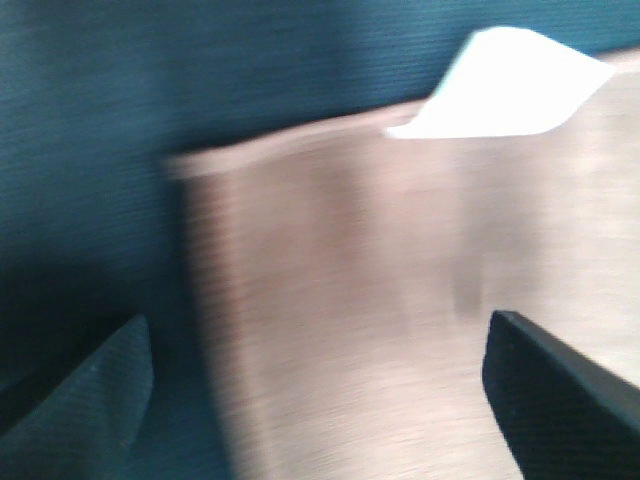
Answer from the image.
The camera is separated from the tag seen at (506, 86) by 12.0 centimeters.
Of the two, pixel (343, 437) and pixel (609, 413), the farther is pixel (343, 437).
Between pixel (437, 465) and pixel (79, 228), the one that comes first in depth is pixel (79, 228).
The distance between the camera and pixel (214, 382) comes out to 12.0 centimeters.
From pixel (79, 228) to the tag seen at (506, 86) it is 10.3 centimeters.
